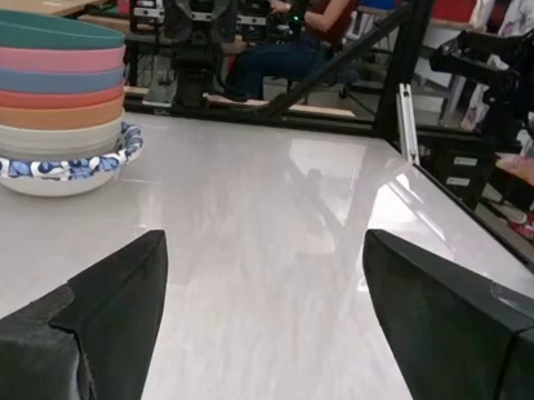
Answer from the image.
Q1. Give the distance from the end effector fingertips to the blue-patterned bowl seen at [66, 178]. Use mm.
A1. I estimate 361 mm.

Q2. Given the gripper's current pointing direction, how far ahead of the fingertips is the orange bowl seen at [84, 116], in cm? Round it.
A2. 32 cm or so.

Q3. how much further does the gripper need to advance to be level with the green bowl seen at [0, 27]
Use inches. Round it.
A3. Approximately 12 in.

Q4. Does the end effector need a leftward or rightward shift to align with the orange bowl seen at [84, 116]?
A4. Going by the photo, left.

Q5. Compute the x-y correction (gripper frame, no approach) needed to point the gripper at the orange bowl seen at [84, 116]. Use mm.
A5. In the gripper frame, pointing the fingers straight at the orange bowl seen at [84, 116] calls for a shift of 156 mm to the left and 30 mm down.

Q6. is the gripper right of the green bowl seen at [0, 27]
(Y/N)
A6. Y.

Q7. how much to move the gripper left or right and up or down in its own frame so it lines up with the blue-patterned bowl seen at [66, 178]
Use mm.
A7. Move 176 mm to the left and 90 mm down.

